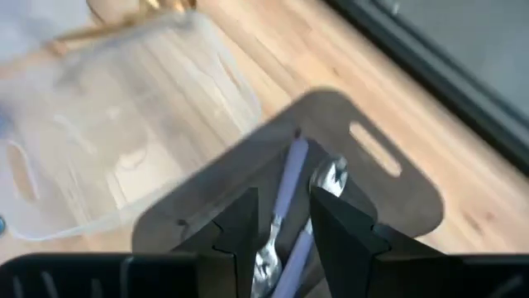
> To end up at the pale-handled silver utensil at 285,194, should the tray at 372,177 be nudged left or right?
Left
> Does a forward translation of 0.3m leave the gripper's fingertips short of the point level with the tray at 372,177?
No
